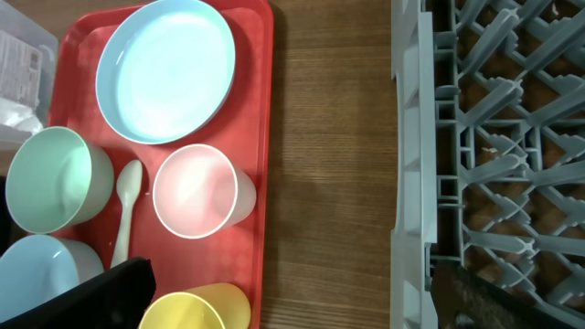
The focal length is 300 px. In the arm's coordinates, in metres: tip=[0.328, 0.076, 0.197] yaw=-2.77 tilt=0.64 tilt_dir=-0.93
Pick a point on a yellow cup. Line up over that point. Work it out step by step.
Yellow cup: pixel (175, 310)
Where the gripper would land: (329, 237)
Gap right in the picture ≈ -0.121 m
Gap up in the picture ≈ -0.058 m
Picture right, in the arm's axes = (cos(yaw), sin(yaw)) = (cos(-2.77), sin(-2.77)) = (-0.932, -0.363)
Picture up, in the arm's axes = (-sin(yaw), cos(yaw)) = (0.363, -0.932)
Move = gap right × picture right + gap up × picture up = -0.121 × (-0.932, -0.363) + (-0.058) × (0.363, -0.932) = (0.092, 0.098) m
Target = tip + move = (0.328, 0.076) + (0.092, 0.098) = (0.420, 0.174) m
Length of the move = √(0.092² + 0.098²) = 0.134 m
Lined up already (within 0.02 m)? 0.134 ≥ 0.02, so no
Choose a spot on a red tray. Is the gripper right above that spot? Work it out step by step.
Red tray: pixel (220, 259)
Where the gripper would land: (329, 237)
Gap right in the picture ≈ -0.115 m
Gap up in the picture ≈ -0.025 m
Picture right, in the arm's axes = (cos(yaw), sin(yaw)) = (cos(-2.77), sin(-2.77)) = (-0.932, -0.363)
Picture up, in the arm's axes = (-sin(yaw), cos(yaw)) = (0.363, -0.932)
Move = gap right × picture right + gap up × picture up = -0.115 × (-0.932, -0.363) + (-0.025) × (0.363, -0.932) = (0.098, 0.065) m
Target = tip + move = (0.328, 0.076) + (0.098, 0.065) = (0.426, 0.141) m
Length of the move = √(0.098² + 0.065²) = 0.118 m
Lined up (within 0.02 m)? 0.118 ≥ 0.02, so no
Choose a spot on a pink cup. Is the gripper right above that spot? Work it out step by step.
Pink cup: pixel (204, 191)
Where the gripper would land: (329, 237)
Gap right in the picture ≈ -0.129 m
Gap up in the picture ≈ 0.045 m
Picture right, in the arm's axes = (cos(yaw), sin(yaw)) = (cos(-2.77), sin(-2.77)) = (-0.932, -0.363)
Picture up, in the arm's axes = (-sin(yaw), cos(yaw)) = (0.363, -0.932)
Move = gap right × picture right + gap up × picture up = -0.129 × (-0.932, -0.363) + 0.045 × (0.363, -0.932) = (0.137, 0.005) m
Target = tip + move = (0.328, 0.076) + (0.137, 0.005) = (0.465, 0.081) m
Length of the move = √(0.137² + 0.005²) = 0.137 m
Lined up (within 0.02 m)? 0.137 ≥ 0.02, so no
